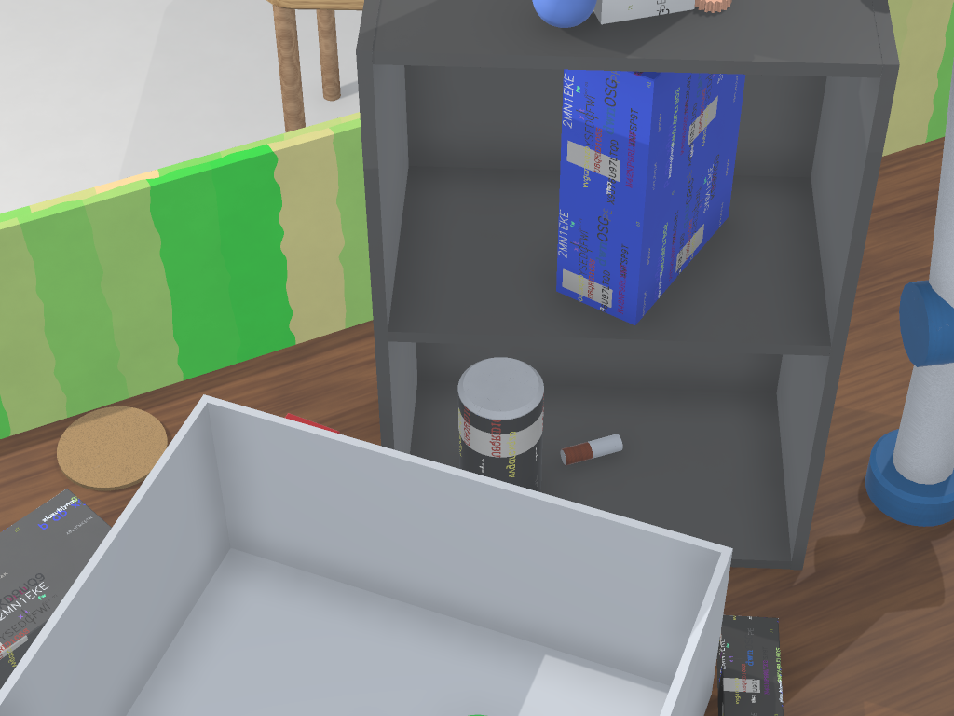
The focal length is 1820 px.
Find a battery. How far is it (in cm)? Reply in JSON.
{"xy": [592, 449], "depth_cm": 148.8}
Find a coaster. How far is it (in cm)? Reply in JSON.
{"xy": [111, 447], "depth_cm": 151.7}
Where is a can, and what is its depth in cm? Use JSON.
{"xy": [502, 421], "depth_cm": 137.0}
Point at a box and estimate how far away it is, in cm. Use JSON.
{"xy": [641, 181], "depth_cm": 117.9}
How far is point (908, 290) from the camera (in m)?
1.348
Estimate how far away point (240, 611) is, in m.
1.398
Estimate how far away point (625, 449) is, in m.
1.505
